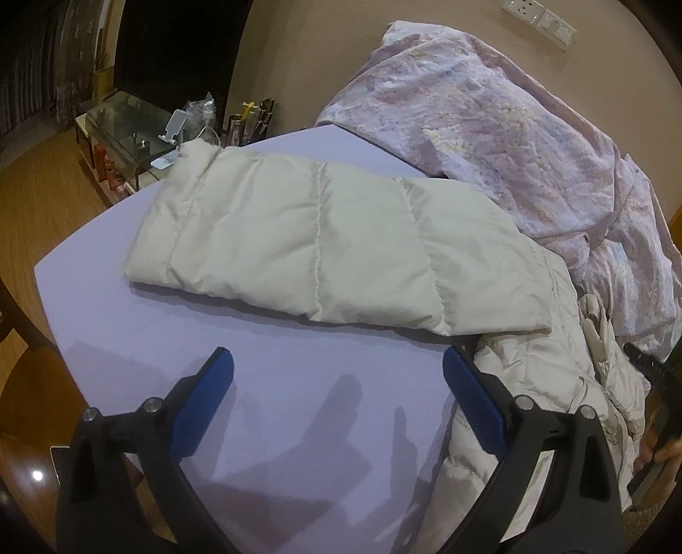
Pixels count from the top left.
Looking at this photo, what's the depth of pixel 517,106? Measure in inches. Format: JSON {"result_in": 11.5}
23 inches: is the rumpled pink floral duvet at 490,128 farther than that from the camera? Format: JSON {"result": false}
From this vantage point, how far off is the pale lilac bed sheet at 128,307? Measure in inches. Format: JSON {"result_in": 5.1}
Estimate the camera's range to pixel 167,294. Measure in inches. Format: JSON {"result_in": 5.7}
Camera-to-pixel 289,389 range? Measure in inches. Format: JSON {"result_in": 5.5}
